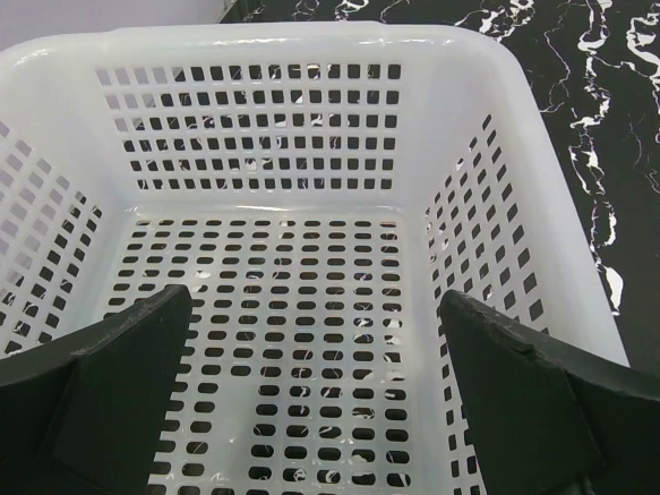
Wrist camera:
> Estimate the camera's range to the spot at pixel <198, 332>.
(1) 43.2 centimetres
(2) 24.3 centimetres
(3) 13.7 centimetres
(2)
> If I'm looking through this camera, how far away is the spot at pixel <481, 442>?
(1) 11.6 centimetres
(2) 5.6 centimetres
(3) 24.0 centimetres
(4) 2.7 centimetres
(1)
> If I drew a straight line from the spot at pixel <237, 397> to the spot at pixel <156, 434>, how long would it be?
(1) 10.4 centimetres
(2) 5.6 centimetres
(1)
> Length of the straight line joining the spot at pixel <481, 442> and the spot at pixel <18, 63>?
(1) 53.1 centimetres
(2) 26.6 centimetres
(2)
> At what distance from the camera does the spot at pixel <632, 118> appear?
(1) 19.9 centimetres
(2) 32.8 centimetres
(2)
